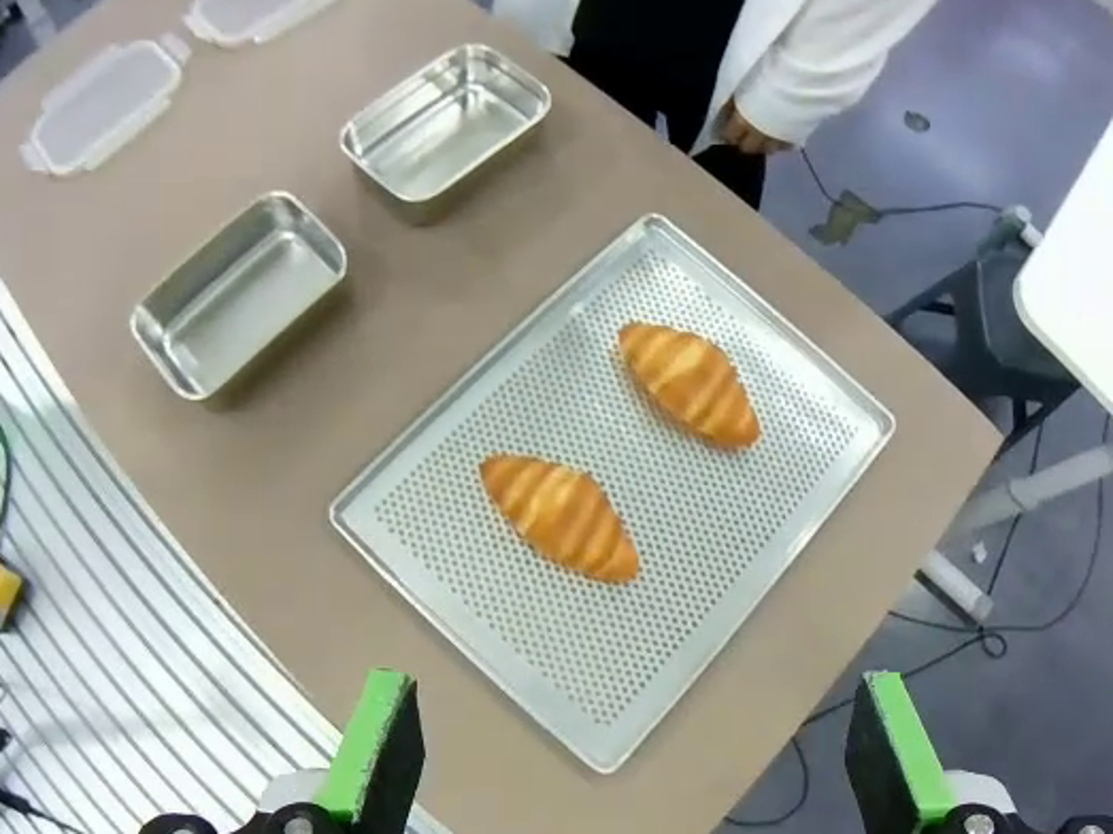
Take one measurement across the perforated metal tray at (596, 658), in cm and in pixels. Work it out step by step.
True span ≈ 30.8 cm
Edge pixels: (479, 362), (755, 603)
Span in the image = √((755 - 479)² + (603 - 362)²) = 366 px
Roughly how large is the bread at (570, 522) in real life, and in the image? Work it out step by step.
True span ≈ 12.8 cm
Edge pixels: (514, 456), (620, 581)
Span in the image = √((620 - 514)² + (581 - 456)²) = 164 px
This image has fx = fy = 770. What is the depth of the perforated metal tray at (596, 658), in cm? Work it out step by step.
Distance from the camera = focal length × true span / span in the image = 770 × 30.8 / 366 = 64.8 cm
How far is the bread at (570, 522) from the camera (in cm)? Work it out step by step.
Distance from the camera = focal length × true span / span in the image = 770 × 12.8 / 164 = 60.1 cm
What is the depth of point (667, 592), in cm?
62.1
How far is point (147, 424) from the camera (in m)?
0.589
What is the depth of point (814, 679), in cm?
62.2
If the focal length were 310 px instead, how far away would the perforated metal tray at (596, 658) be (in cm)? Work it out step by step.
Distance from the camera = focal length × true span / span in the image = 310 × 30.8 / 366 = 26.1 cm
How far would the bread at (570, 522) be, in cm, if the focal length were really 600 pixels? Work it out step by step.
Distance from the camera = focal length × true span / span in the image = 600 × 12.8 / 164 = 46.8 cm
